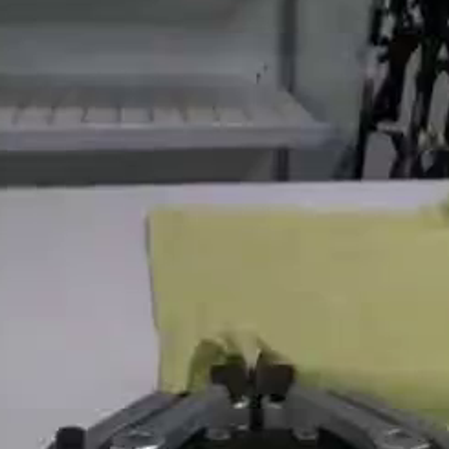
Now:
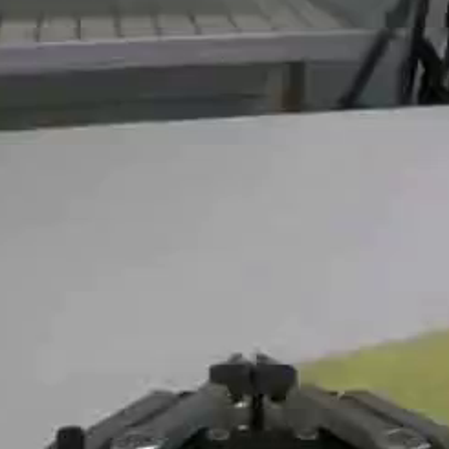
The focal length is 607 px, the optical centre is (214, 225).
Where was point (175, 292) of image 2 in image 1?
[83, 290]
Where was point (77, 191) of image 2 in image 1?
[38, 229]
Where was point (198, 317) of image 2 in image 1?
[93, 305]
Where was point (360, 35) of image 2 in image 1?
[323, 127]
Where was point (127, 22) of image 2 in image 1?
[128, 112]
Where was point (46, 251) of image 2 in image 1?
[5, 264]
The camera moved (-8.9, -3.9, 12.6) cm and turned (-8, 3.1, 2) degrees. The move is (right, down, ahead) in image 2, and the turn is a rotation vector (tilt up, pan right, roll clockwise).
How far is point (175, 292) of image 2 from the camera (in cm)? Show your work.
Match in image 1: (83, 290)
Lens distortion: small
With the camera's turn undone = (83, 290) rotated by (8, -3.1, -2) degrees = (50, 210)
Disparity in x = 50 - 175 = -125 px
Pixels from centre = 50 - 214 = -164 px
Depth = (focal length * move right - pixels from centre * move ahead) / disparity = (607 * (-8.9) - (-164) * 12.6) / (-125) = (-5402.3 - (-2066.4)) / (-125) = -3335.9 / (-125) = 26.7 cm
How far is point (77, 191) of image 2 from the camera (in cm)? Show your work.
Match in image 1: (38, 229)
Lens distortion: small
With the camera's turn undone = (38, 229) rotated by (8, -3.1, -2) degrees = (-1, 150)
Disparity in x = -1 - 77 = -78 px
Pixels from centre = -1 - 214 = -215 px
Depth = (focal length * move right - pixels from centre * move ahead) / disparity = (607 * (-8.9) - (-215) * 12.6) / (-78) = (-5402.3 - (-2709)) / (-78) = -2693.3 / (-78) = 34.5 cm
